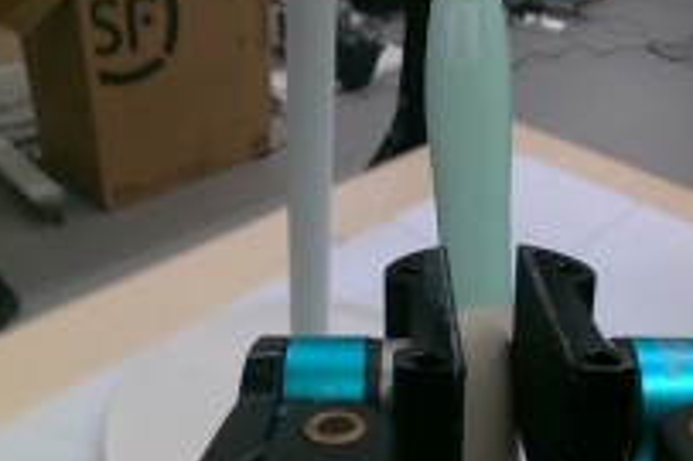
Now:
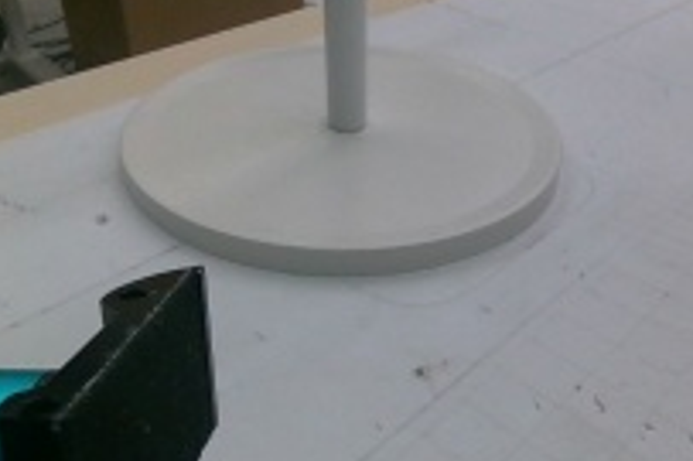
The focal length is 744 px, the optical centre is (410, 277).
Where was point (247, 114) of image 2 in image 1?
[218, 400]
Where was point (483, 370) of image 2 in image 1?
out of view
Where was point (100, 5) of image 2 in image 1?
[70, 103]
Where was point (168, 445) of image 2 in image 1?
on the gripper
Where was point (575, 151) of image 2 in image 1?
hidden
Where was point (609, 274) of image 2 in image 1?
out of view
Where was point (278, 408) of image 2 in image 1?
out of view
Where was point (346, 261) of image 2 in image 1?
out of view
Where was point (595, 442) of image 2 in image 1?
out of view
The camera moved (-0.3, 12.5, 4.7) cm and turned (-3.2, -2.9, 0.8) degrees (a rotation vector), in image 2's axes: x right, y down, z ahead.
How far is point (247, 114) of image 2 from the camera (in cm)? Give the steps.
In image 1: (218, 400)
Lens distortion: small
With the camera's turn undone = (218, 400) rotated by (3.2, 2.9, -0.8) degrees = (260, 359)
Disparity in y = 359 - 114 = 245 px
Pixels from centre = 359 - 277 = 82 px
Depth = (focal length * move down - pixels from centre * move ahead) / disparity = (744 * 12.5 - 82 * 4.7) / 245 = (9300 - 385.4) / 245 = 8914.6 / 245 = 36.4 cm
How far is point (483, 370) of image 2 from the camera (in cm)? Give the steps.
In image 1: out of view, so can't triangulate
Estimated depth ~ 25.0 cm
